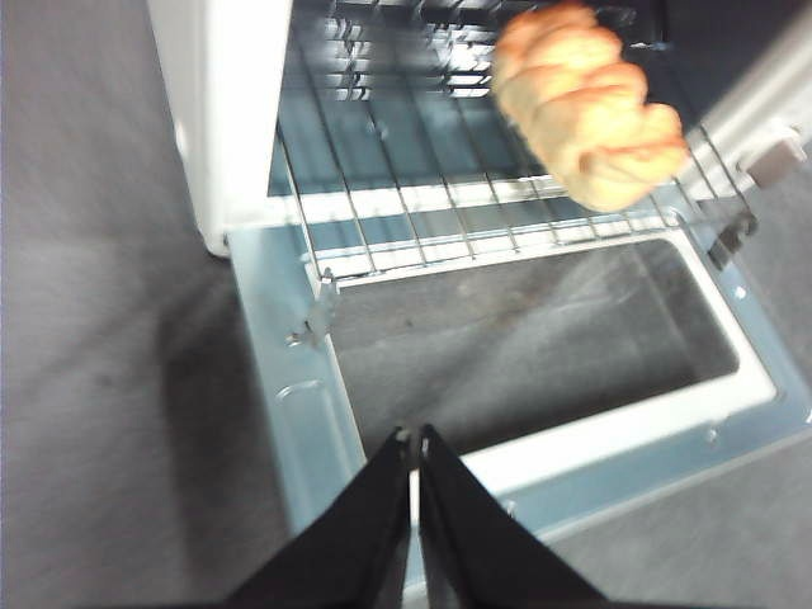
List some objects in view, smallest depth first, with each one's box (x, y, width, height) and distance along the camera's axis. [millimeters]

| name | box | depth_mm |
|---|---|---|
| bread loaf | [491, 0, 197, 212] | 261 |
| white toaster oven | [150, 0, 662, 539] | 283 |

